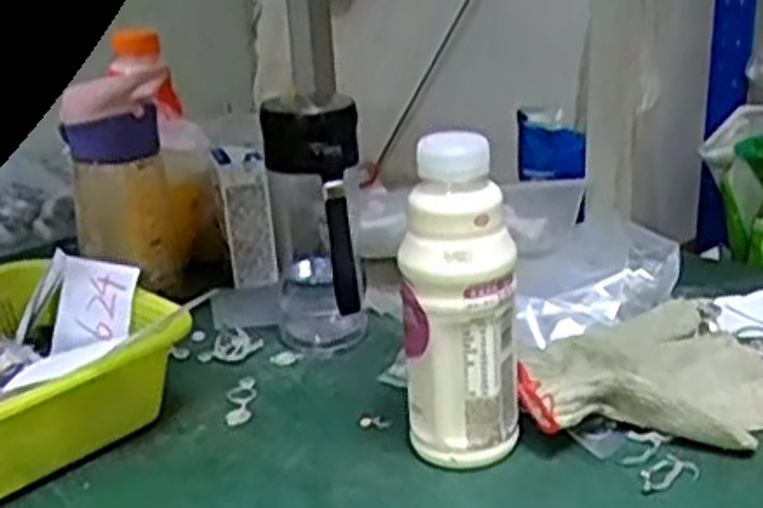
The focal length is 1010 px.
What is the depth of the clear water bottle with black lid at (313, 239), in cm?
73.2
